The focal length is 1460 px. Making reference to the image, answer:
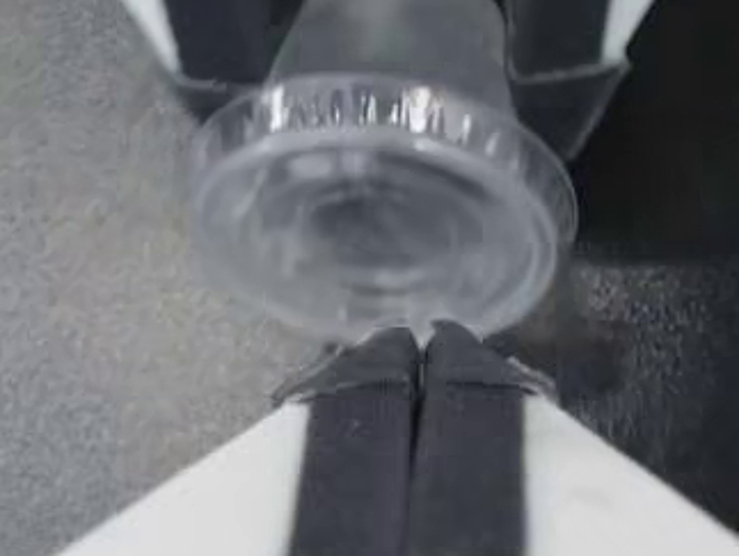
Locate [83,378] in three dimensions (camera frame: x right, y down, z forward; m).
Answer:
(-0.038, 0.014, 0.196)

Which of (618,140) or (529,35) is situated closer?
(529,35)

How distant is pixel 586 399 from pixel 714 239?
2.5cm

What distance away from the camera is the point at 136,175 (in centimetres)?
20.2

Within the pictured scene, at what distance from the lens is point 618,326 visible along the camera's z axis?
180 millimetres

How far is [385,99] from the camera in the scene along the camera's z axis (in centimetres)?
12.9

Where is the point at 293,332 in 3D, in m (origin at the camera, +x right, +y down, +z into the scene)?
(-0.010, 0.007, 0.190)

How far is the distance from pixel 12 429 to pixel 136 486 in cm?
2.0

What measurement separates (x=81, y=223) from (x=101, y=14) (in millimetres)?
31

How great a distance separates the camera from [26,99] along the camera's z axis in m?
0.21

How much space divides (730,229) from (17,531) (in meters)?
0.10

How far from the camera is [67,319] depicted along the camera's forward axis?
0.20m

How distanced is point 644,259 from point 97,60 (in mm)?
82

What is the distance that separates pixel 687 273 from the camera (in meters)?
0.18

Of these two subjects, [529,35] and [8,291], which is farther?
[8,291]

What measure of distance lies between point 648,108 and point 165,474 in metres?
0.08

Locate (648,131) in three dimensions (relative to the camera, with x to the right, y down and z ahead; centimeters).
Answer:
(3.5, -1.8, 18.5)

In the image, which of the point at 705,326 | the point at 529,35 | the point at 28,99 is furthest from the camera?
the point at 28,99

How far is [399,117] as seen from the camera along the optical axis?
12.8cm

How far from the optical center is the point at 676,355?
0.18m

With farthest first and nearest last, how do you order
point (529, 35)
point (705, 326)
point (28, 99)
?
point (28, 99) → point (705, 326) → point (529, 35)

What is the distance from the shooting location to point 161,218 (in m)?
0.20
